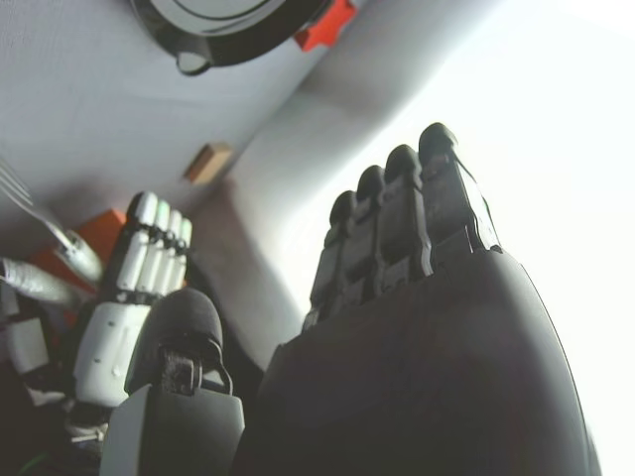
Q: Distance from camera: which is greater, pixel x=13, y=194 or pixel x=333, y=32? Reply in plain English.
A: Looking at pixel x=13, y=194 and pixel x=333, y=32, the one further back is pixel x=333, y=32.
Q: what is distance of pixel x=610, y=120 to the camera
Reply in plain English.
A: Looking through the camera, pixel x=610, y=120 is about 12.9 in away.
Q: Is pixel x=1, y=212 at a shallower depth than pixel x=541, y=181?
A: yes
